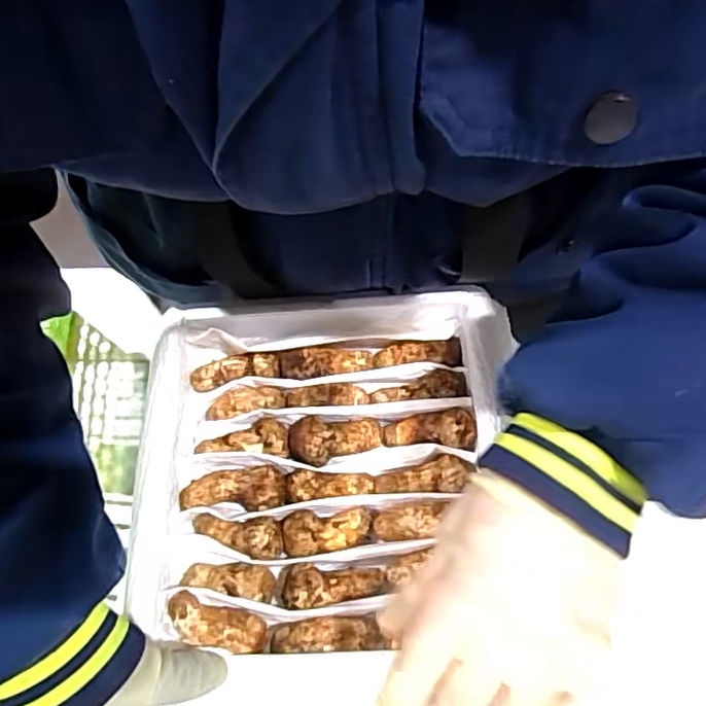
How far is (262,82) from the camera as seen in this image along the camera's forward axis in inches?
6.11

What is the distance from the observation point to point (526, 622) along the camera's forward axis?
0.24 meters

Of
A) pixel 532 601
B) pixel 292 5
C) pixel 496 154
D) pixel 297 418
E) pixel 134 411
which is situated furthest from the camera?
pixel 134 411

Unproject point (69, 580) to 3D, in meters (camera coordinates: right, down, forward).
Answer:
(-0.112, 0.090, 0.240)

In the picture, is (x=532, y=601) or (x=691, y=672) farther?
(x=691, y=672)

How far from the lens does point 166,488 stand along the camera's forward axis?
0.38 meters

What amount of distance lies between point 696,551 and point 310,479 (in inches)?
11.90

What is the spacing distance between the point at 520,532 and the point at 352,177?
0.15 m

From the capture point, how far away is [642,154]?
0.18m

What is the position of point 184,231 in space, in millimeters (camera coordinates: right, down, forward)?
(-102, -74, 370)

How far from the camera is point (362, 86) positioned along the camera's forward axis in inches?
6.57

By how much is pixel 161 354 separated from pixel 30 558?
0.19 m

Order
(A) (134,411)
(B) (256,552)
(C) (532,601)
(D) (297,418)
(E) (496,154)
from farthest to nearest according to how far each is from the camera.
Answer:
(A) (134,411)
(D) (297,418)
(B) (256,552)
(C) (532,601)
(E) (496,154)

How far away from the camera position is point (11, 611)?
0.23m

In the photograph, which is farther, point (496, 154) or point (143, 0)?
point (496, 154)

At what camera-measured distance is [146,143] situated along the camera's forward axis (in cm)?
19.8

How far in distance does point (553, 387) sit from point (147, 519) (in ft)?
0.81

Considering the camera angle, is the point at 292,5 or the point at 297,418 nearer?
the point at 292,5

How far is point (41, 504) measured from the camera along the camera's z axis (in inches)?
9.77

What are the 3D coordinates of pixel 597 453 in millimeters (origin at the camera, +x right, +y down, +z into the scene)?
(104, 43, 259)

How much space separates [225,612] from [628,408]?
0.810 feet

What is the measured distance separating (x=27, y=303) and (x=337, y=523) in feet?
0.70

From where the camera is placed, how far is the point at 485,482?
10.55 inches
